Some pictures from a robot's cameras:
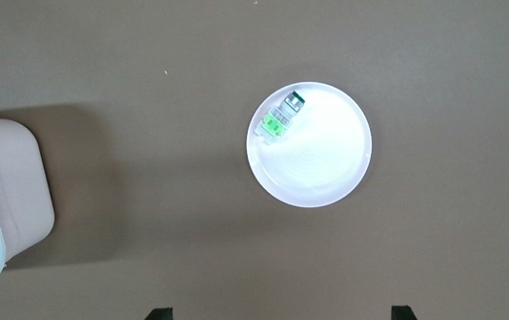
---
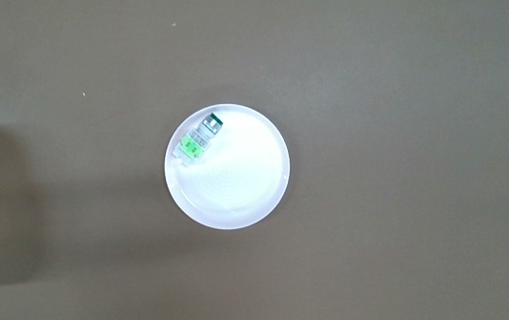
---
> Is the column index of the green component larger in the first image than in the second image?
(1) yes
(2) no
1
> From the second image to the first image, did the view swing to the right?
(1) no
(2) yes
1
